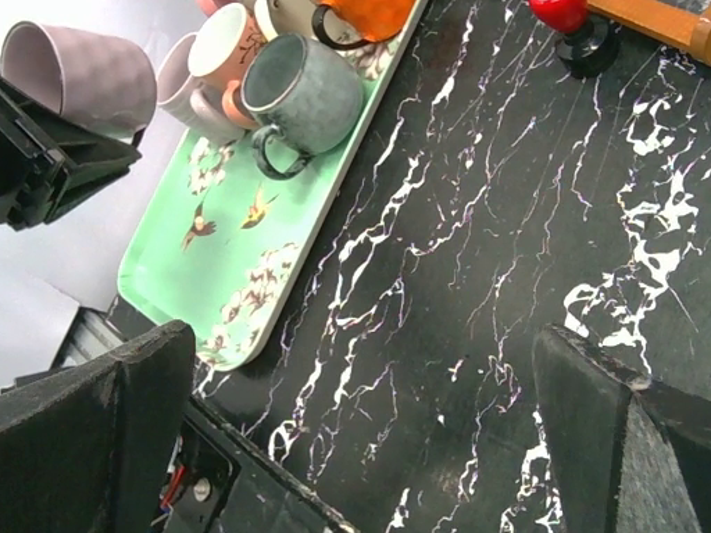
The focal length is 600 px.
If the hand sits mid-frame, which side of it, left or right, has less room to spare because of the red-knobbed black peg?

right

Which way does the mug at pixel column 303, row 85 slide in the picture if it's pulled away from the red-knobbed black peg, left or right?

left

